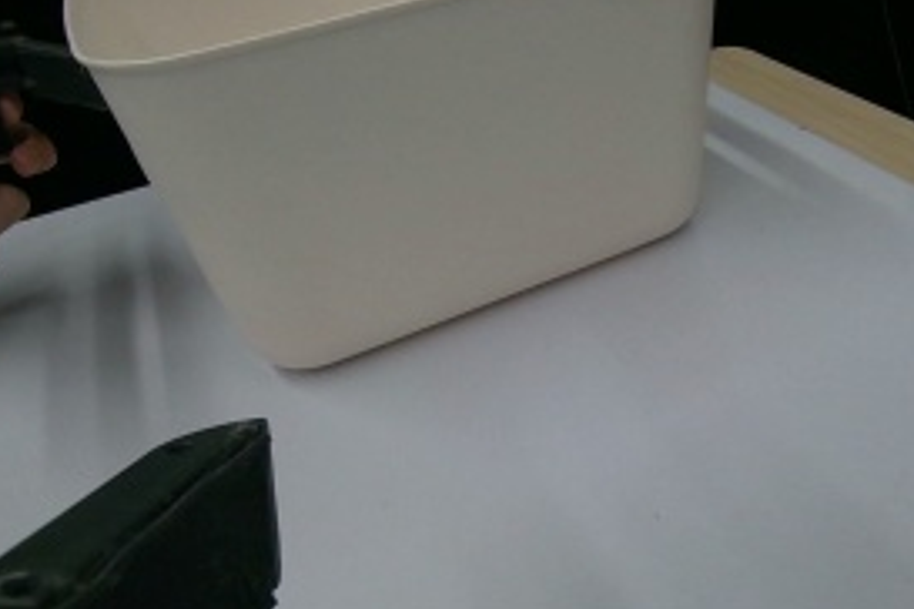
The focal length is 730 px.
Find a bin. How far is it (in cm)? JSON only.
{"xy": [403, 155], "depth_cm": 28.3}
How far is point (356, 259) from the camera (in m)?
0.30
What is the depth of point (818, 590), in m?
0.23
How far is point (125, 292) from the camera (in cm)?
41.7
